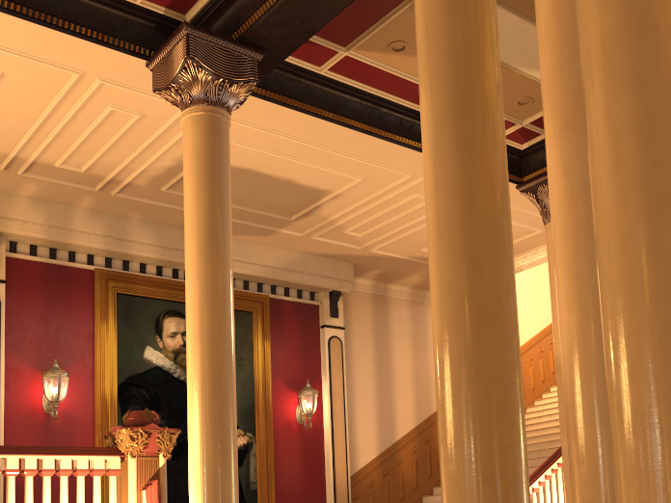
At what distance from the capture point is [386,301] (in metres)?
14.2

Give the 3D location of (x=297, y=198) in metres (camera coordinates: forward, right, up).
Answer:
(10.77, -0.47, 0.63)

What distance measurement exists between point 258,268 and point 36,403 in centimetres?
352

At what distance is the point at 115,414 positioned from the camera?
10.6 m

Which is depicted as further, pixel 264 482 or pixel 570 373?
pixel 264 482

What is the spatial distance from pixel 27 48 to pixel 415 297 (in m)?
8.30

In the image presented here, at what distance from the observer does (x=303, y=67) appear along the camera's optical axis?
7.79 metres

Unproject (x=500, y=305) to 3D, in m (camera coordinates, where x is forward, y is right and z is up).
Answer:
(3.25, 0.64, -0.21)

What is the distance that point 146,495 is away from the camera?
22.0 feet

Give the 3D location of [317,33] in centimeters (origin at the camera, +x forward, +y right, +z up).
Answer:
(734, -15, 172)

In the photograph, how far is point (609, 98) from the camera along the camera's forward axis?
112 inches

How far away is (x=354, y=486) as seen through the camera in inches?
500

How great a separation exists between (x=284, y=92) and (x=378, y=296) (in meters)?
6.79

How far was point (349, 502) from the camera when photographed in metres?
12.2

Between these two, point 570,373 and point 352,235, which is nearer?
point 570,373

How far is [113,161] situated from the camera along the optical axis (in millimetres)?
9691

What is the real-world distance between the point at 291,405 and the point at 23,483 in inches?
152

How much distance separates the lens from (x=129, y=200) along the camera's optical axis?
10.7m

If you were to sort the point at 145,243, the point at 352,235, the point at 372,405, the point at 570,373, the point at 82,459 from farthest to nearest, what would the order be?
1. the point at 372,405
2. the point at 352,235
3. the point at 145,243
4. the point at 82,459
5. the point at 570,373

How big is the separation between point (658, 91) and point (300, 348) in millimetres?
10140

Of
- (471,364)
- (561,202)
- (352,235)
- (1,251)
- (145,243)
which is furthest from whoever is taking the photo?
(352,235)

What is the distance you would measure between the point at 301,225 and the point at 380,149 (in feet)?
7.84

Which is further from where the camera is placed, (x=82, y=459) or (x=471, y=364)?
(x=82, y=459)
